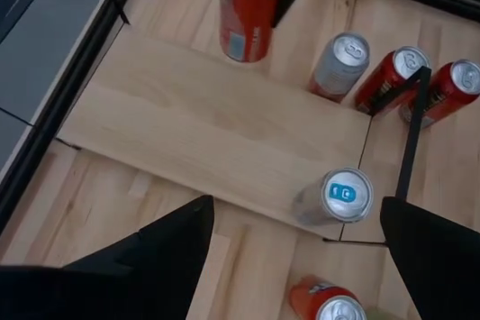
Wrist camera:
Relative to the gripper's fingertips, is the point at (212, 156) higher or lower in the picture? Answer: higher
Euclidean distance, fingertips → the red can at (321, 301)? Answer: roughly 23.2 cm
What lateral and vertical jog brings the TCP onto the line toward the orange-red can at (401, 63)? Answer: 16.1 cm to the right / 4.5 cm up
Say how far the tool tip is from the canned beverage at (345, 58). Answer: roughly 32.9 cm
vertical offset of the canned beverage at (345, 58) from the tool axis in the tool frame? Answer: 5.1 cm up
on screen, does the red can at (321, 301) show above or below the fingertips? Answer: below
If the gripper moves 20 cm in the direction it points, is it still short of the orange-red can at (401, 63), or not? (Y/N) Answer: Y
